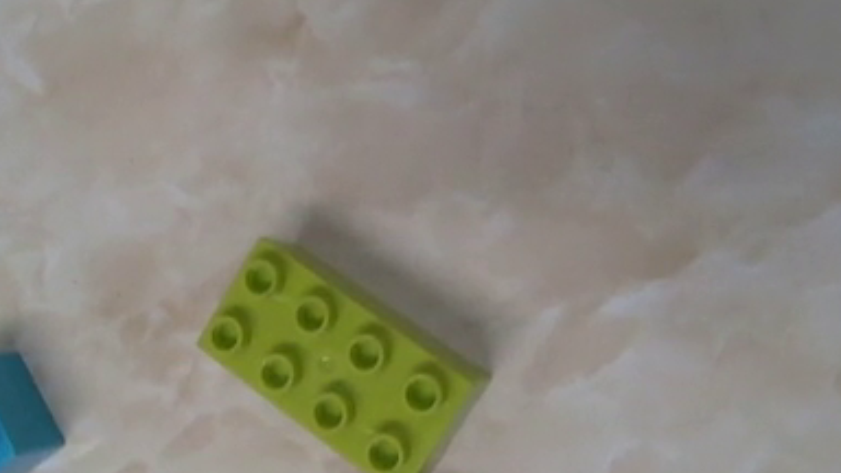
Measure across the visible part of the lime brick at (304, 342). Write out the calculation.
Real size ≈ 6.5 cm
Opposite edges: (226, 290), (448, 438)
Size in pixels = √((448 − 226)² + (438 − 290)²) = 267 px
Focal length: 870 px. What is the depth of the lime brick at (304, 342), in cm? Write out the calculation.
Distance from the camera = focal length × real size ÷ size in pixels = 870 × 6.5 ÷ 267 = 21.2 cm
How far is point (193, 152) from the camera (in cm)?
23.9
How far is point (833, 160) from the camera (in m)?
0.20
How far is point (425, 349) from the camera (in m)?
0.20
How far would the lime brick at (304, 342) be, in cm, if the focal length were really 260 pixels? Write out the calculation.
Distance from the camera = focal length × real size ÷ size in pixels = 260 × 6.5 ÷ 267 = 6.3 cm
